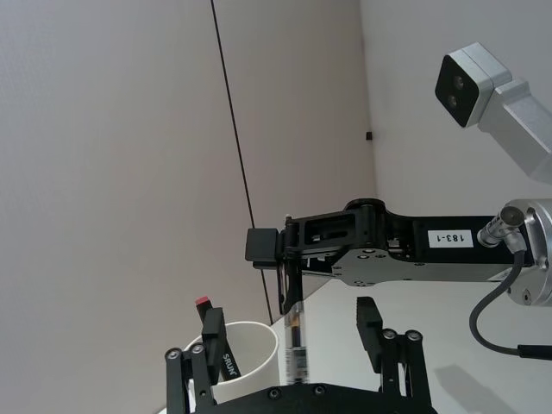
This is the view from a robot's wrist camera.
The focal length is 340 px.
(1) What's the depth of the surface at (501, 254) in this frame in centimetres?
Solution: Approximately 17.4 centimetres
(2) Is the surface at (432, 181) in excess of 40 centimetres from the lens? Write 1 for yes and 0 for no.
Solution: 1
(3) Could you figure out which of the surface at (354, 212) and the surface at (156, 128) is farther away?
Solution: The surface at (156, 128)
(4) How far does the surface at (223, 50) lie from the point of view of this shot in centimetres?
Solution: Approximately 46.3 centimetres
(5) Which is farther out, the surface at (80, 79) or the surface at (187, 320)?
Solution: The surface at (187, 320)
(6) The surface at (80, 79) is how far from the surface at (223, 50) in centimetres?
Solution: Approximately 19.9 centimetres
